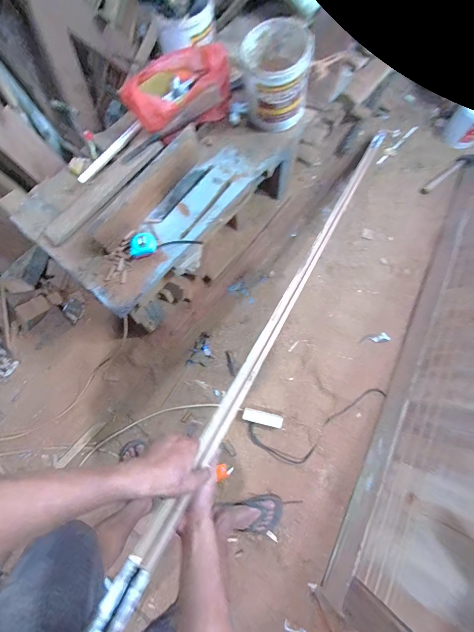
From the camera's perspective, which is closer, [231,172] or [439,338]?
[231,172]

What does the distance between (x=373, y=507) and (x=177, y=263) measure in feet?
3.551

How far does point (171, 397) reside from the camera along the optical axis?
1272 millimetres

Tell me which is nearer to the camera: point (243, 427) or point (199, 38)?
point (199, 38)

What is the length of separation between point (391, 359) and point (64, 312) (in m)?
1.488

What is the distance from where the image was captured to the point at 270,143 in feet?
3.126

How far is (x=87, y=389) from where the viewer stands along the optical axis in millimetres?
1251

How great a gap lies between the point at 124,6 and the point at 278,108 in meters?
1.092

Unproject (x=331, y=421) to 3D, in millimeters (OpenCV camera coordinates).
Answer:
(386, 433, 1226)

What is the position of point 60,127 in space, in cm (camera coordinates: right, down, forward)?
(-78.3, -83.7, 133.3)

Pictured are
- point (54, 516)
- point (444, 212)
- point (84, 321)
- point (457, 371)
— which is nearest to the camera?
point (54, 516)

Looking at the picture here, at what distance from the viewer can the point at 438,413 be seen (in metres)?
1.056

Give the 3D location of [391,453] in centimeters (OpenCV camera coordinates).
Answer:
(57.1, 51.0, 110.9)

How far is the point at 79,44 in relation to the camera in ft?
3.755

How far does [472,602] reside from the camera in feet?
2.449

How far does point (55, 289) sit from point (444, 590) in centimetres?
170.0

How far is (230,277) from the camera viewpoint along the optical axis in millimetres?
1377

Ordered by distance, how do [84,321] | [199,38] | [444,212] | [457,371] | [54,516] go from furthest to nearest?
[444,212] → [84,321] → [457,371] → [199,38] → [54,516]

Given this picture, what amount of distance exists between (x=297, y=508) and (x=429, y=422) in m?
0.586

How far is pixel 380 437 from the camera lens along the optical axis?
117.7cm

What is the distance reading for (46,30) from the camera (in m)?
1.071

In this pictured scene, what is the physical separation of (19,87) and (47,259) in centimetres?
66.4
